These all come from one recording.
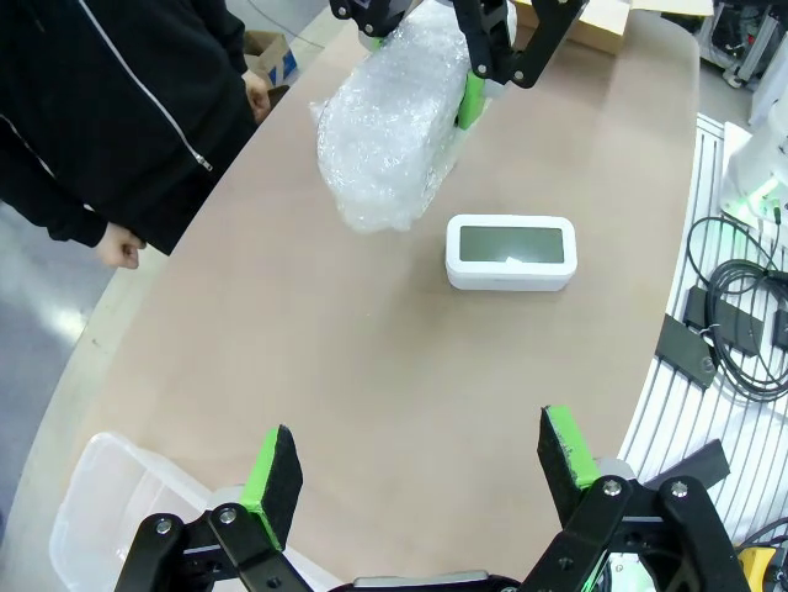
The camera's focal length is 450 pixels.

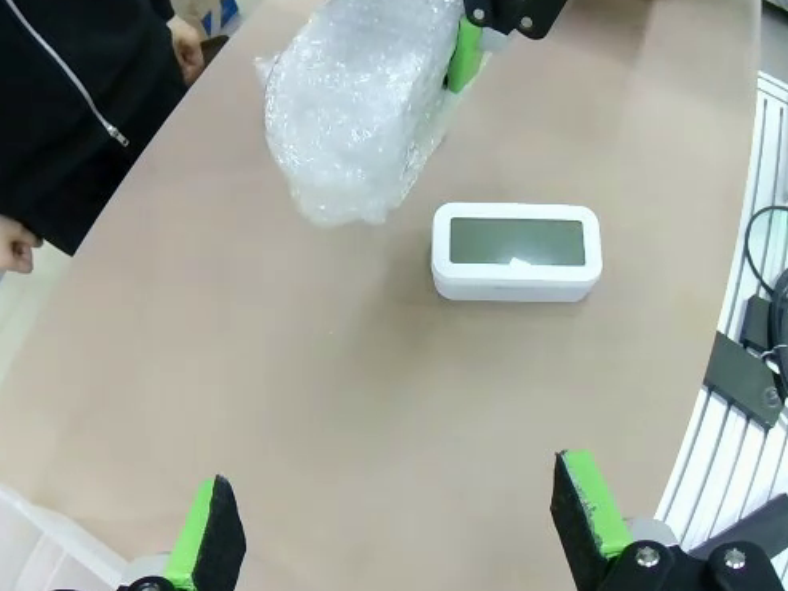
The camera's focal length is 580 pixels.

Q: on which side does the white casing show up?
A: right
